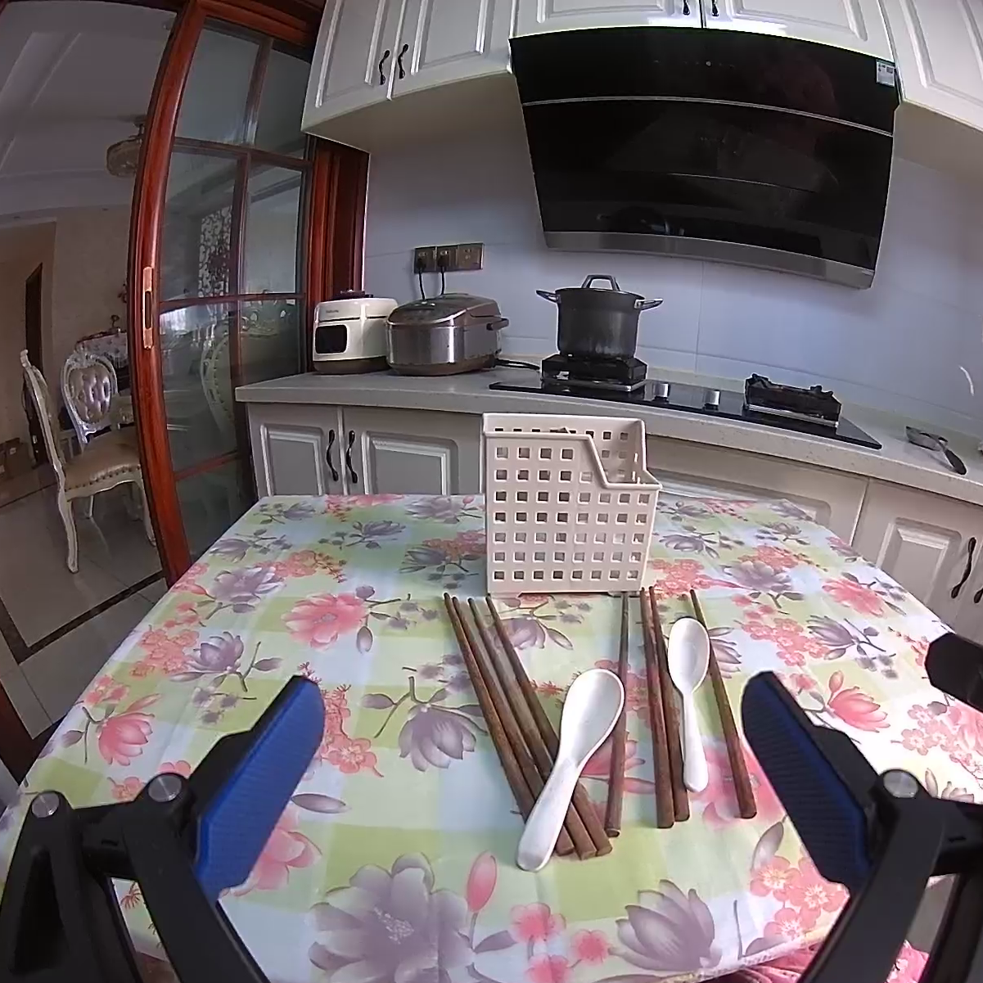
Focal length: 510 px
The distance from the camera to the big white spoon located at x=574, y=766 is 25.6 cm.
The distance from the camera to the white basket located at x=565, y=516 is 42.0 cm.
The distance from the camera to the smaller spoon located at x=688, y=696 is 32.8 cm.
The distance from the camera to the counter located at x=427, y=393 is 99.6 cm.
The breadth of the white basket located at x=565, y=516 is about 14.2 cm.
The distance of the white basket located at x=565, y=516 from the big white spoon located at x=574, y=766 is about 21.7 cm.
